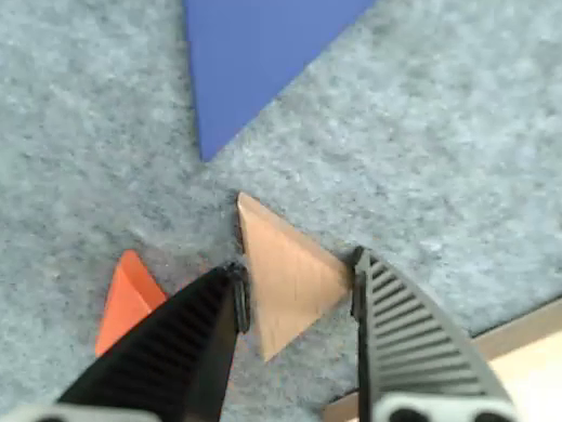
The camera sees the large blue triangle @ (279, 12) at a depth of 7.8cm.
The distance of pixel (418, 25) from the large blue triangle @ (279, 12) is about 2.3cm.
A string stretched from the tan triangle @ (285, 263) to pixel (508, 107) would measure 5.3cm.
